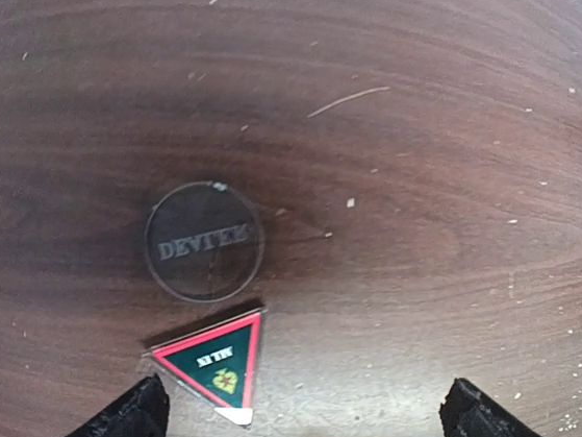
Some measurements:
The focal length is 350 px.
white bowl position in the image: Not found
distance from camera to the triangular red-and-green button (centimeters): 17
